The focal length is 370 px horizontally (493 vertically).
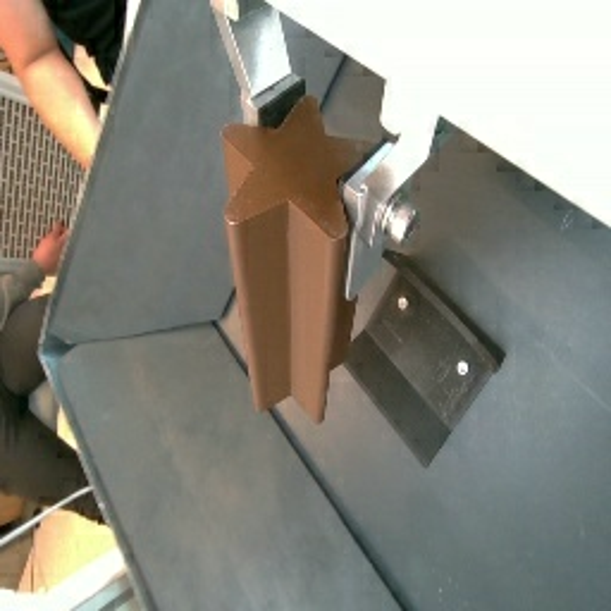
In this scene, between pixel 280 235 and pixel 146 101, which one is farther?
pixel 146 101

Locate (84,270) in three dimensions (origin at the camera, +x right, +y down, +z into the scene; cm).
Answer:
(-28.7, -3.5, 49.6)

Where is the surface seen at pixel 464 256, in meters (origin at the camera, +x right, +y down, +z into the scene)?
(0.164, -0.036, 0.368)

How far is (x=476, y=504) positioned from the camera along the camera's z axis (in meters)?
0.365

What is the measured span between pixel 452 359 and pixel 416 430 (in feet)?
0.210

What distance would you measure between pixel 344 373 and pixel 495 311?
0.167m

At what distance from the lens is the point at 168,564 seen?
41.5 cm

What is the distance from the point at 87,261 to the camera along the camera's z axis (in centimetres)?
49.2

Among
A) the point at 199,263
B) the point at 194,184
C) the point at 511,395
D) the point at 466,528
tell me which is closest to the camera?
the point at 511,395

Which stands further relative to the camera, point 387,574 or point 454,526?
point 387,574

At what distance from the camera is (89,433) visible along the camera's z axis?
47.7cm

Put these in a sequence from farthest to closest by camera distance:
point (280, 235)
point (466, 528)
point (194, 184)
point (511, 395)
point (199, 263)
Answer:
point (199, 263) → point (194, 184) → point (466, 528) → point (511, 395) → point (280, 235)

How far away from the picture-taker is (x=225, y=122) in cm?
44.0

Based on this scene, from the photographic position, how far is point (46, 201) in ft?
4.899

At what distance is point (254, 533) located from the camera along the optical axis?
0.427 meters

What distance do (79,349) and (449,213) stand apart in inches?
19.85

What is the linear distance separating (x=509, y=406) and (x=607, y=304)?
0.102 meters

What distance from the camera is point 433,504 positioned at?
387 mm

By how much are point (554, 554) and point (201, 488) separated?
366 mm

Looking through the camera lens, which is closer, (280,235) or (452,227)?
(280,235)

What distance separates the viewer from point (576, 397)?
12.68 inches

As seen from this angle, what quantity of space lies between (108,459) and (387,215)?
1.546ft

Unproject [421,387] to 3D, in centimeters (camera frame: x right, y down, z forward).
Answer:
(12.7, 6.4, 38.5)
